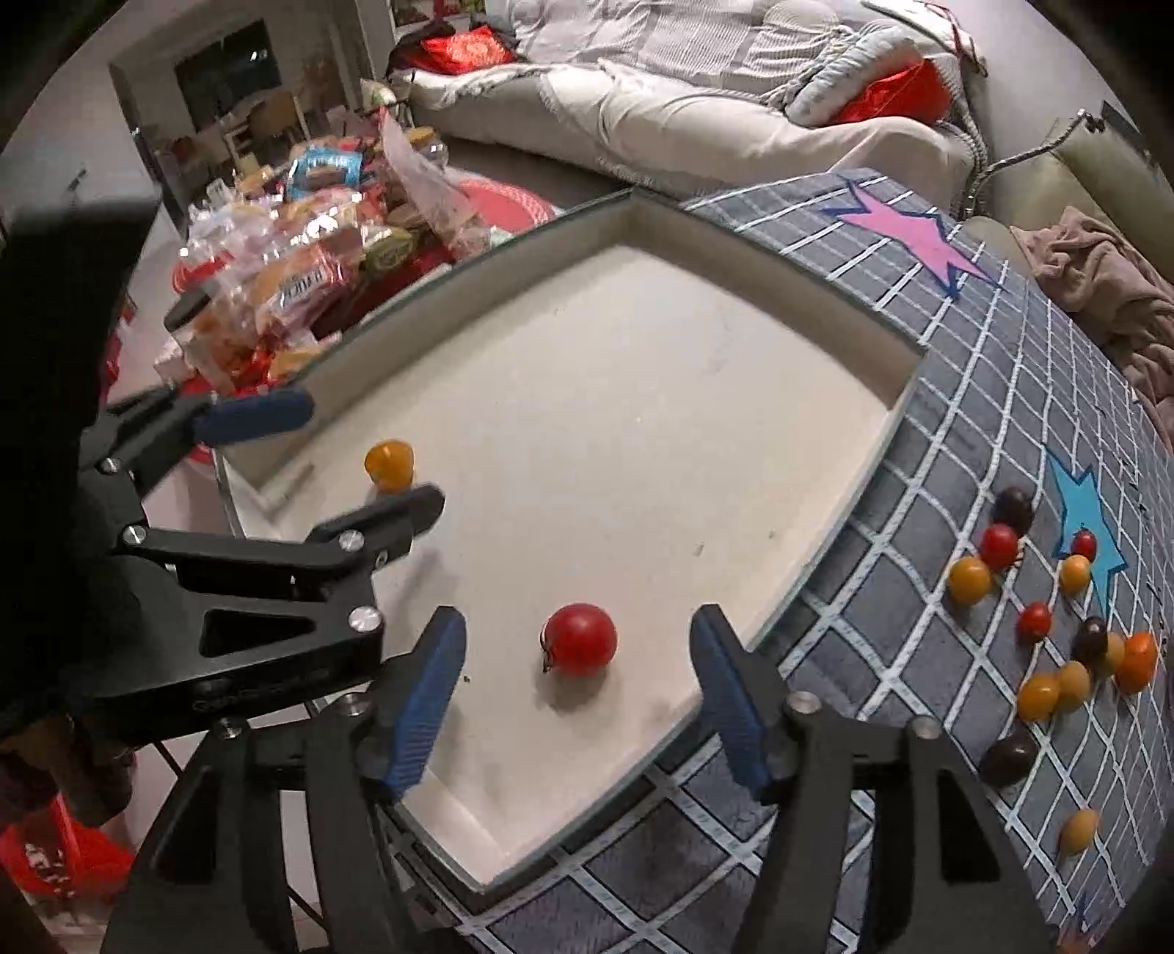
Does the red tomato fit in 6 cm of space side to side?
[a] Yes
[b] No
[a]

Please compare the red tomato and the white tray and say which is nearer to the camera.
[a] the white tray
[b] the red tomato
[b]

Distance of the checked cloth from the lens?
[a] 19 cm
[b] 29 cm
[a]

